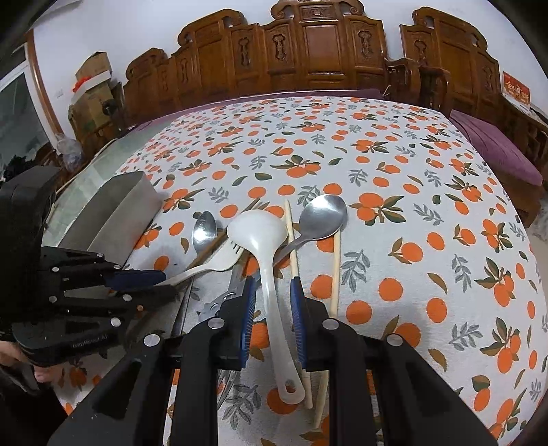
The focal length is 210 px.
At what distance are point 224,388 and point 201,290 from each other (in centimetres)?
8.8

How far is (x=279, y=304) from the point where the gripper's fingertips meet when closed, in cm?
3.2

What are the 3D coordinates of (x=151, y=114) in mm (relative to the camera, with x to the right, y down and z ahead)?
(-1024, -990, 1363)

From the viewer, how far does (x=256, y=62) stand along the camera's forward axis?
0.955 metres

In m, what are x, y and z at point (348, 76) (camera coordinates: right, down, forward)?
(0.405, -0.829, 0.851)

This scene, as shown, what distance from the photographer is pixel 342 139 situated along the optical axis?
302mm

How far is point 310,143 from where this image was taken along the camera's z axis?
0.998ft

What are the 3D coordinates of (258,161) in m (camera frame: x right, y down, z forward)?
(-0.021, -0.102, 0.295)

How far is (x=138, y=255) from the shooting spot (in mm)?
216

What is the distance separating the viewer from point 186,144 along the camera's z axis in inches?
16.15

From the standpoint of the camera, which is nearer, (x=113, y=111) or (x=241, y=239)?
(x=241, y=239)

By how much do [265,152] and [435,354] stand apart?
0.323m

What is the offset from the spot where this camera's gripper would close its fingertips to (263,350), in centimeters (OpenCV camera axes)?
(-0.8, 4.8, 0.3)

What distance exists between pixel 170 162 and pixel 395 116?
485mm

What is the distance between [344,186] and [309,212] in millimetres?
72

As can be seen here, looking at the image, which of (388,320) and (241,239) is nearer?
(388,320)

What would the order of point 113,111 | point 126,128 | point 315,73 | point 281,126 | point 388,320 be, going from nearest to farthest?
point 388,320
point 281,126
point 315,73
point 113,111
point 126,128

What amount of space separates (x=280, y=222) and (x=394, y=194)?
0.443ft

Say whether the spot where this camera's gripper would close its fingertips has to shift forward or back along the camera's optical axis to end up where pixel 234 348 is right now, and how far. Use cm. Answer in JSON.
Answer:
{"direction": "back", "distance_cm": 6.1}

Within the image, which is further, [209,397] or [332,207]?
[332,207]

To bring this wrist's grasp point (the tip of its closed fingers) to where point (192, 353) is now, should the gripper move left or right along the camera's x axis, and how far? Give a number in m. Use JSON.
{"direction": "left", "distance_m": 0.029}

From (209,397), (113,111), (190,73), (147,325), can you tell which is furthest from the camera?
(113,111)

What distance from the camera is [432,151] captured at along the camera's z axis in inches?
9.99

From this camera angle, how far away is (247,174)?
27.3 cm

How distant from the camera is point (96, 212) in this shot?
0.253 m

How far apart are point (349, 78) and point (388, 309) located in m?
1.181

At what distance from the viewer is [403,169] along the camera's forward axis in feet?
0.760
